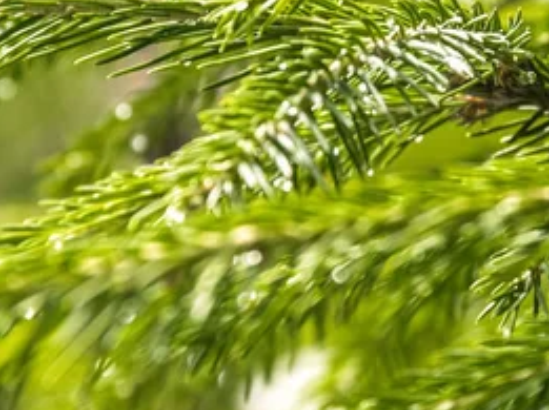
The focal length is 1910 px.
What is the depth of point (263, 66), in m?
0.403
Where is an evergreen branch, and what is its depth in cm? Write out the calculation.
Location: (322, 114)
Endpoints: (28, 236), (524, 30)
Span in the image = √((524 - 28)² + (236 - 30)²) = 537 px
Real span ≈ 11.3 cm
Depth = focal length × real span / span in the image = 1910 × 11.3 / 537 = 40.2 cm
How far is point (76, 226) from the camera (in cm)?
39.9
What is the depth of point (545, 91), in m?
0.428
